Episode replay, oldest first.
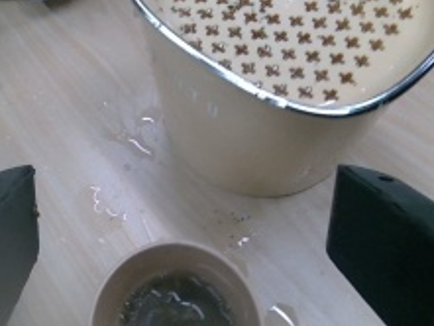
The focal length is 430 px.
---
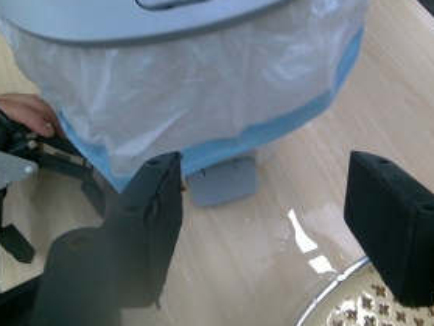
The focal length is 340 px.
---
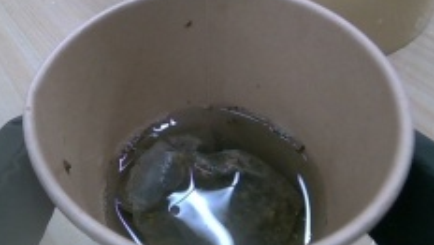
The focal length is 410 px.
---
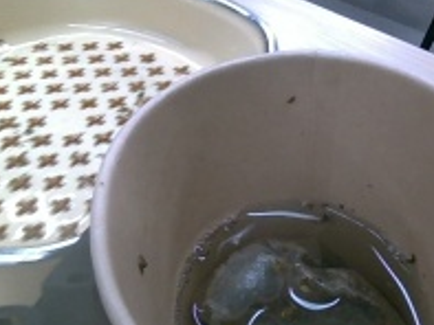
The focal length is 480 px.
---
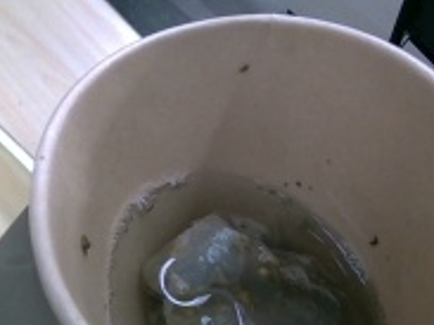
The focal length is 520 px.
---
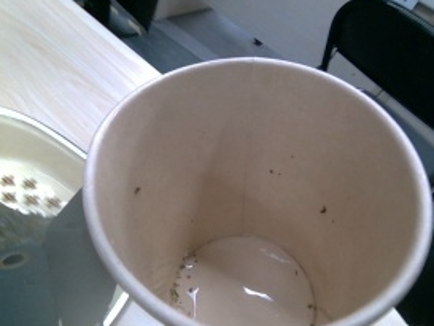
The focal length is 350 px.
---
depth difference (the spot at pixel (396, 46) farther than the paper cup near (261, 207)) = 56.6 cm.
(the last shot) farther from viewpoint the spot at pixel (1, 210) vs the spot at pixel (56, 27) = The spot at pixel (56, 27).
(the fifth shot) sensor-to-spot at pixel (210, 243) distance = 12.2 cm.
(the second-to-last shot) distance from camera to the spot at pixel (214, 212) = 13.5 cm.
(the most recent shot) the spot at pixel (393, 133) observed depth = 7.9 cm.
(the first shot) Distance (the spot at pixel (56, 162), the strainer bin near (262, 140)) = 16.1 cm.
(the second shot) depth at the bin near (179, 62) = 15.8 cm.
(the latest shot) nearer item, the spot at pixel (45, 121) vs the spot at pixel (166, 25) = The spot at pixel (45, 121).
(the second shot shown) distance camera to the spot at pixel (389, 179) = 8.0 cm.
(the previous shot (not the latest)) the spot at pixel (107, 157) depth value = 9.4 cm.
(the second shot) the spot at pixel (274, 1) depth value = 14.5 cm.
